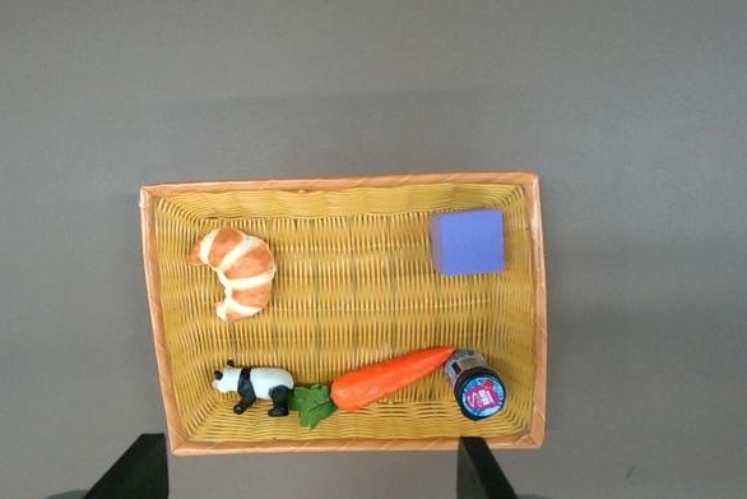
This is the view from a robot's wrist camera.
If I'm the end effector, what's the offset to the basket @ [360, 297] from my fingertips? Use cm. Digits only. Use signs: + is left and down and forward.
[-2.9, -0.6, +39.6]
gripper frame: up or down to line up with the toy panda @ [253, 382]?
down
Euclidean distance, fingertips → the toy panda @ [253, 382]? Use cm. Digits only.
39.3
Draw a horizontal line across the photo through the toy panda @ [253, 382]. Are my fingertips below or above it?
below
